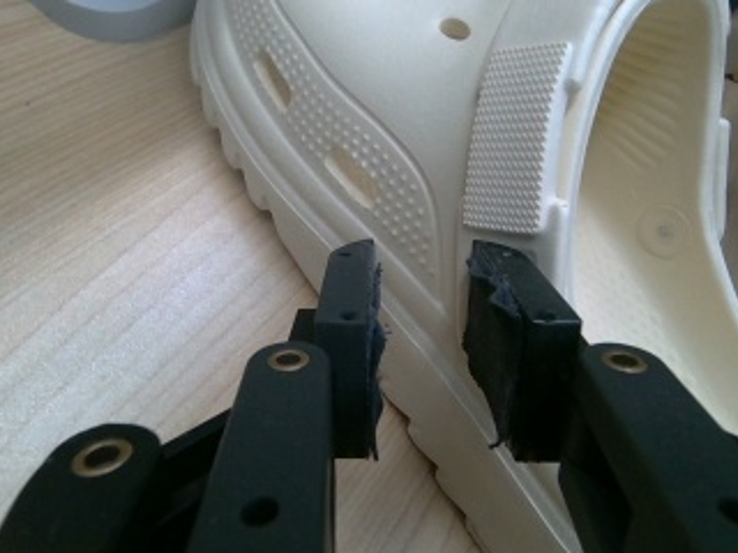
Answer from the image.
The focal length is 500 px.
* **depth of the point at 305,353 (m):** 0.070
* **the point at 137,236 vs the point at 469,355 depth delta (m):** 0.046
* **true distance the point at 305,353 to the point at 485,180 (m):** 0.051
